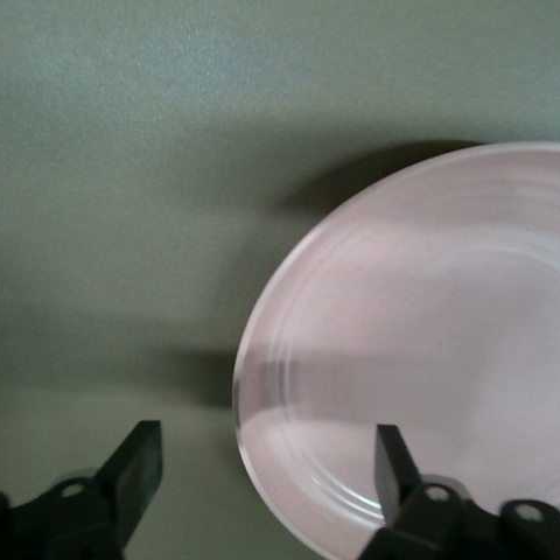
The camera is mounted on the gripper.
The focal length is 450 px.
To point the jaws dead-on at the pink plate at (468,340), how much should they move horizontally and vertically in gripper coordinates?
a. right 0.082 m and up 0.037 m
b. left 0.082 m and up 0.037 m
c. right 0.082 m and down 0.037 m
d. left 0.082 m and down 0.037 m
a
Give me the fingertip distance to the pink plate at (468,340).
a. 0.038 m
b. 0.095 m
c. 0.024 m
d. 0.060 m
b
